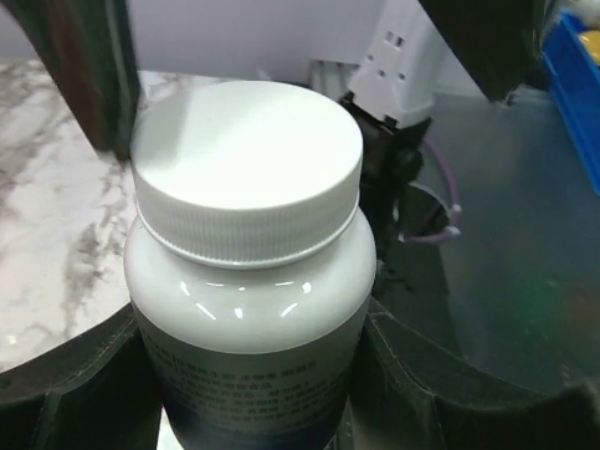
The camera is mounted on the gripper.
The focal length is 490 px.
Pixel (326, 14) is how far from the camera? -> Looks like 696 mm.
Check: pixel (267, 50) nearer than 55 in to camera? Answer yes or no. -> Yes.
